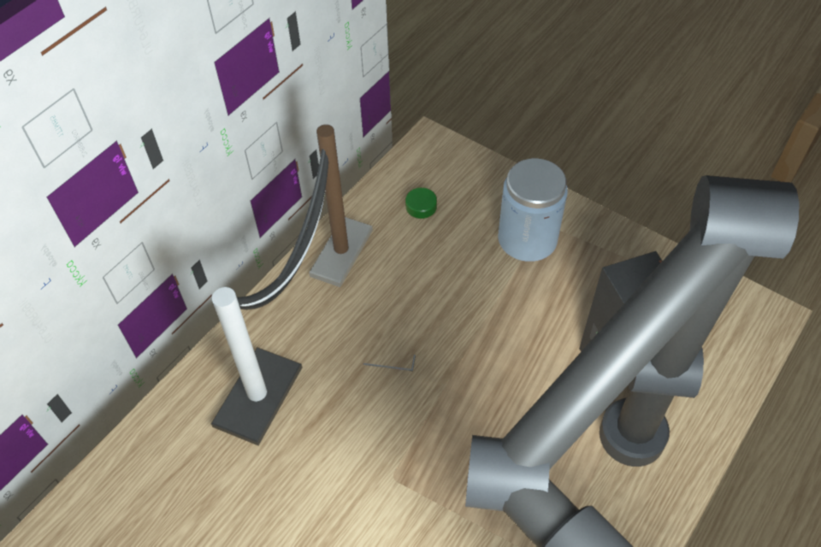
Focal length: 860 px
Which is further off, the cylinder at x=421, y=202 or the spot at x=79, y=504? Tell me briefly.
The cylinder at x=421, y=202 is more distant.

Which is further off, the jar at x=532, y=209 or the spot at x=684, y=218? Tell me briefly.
The spot at x=684, y=218 is more distant.

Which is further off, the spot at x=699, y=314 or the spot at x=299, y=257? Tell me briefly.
The spot at x=299, y=257 is more distant.

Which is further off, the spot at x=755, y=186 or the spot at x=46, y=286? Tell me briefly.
The spot at x=46, y=286 is more distant.

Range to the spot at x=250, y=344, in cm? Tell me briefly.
Roughly 105.0 centimetres from the viewpoint.

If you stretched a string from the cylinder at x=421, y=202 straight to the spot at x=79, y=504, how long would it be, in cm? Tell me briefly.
Approximately 64.0 centimetres.

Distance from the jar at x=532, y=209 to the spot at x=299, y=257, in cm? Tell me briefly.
Approximately 32.6 centimetres.

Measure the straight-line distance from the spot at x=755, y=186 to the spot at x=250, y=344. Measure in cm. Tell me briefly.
Approximately 60.9 centimetres.

